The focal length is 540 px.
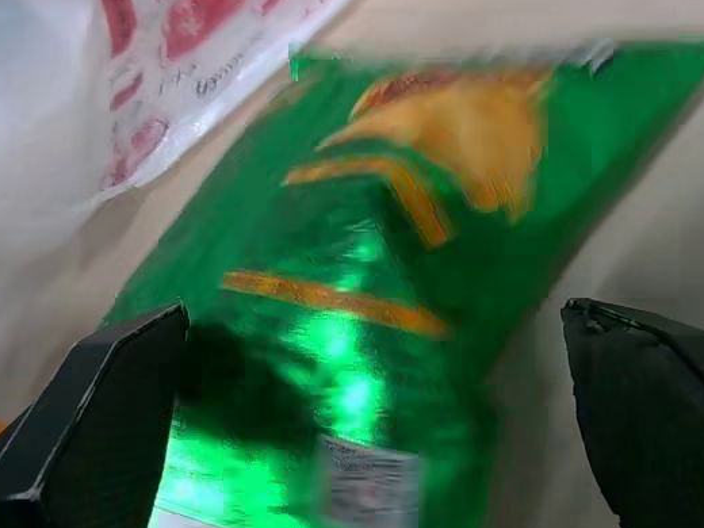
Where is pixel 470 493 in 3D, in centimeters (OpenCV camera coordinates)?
(2.0, 3.8, 8.9)

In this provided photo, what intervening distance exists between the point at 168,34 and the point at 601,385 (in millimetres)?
251

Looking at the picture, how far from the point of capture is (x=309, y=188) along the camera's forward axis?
0.351 feet

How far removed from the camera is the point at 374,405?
0.280ft

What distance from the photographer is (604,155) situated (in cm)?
12.0

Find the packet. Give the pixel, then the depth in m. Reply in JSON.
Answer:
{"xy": [359, 291], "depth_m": 0.090}

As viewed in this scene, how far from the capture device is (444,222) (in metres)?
0.10

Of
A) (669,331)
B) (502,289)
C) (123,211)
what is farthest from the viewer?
(123,211)

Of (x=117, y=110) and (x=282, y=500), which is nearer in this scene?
(x=282, y=500)

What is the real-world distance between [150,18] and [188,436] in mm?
228

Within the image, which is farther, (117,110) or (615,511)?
(117,110)

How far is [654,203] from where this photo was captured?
4.48 inches

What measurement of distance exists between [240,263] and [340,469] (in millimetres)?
42

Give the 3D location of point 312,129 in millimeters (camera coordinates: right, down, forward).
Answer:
(-10, -33, 132)

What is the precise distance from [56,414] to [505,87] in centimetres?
11.1

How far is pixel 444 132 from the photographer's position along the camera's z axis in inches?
4.31

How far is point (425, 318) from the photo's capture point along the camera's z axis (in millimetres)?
90

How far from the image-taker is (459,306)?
3.96 inches
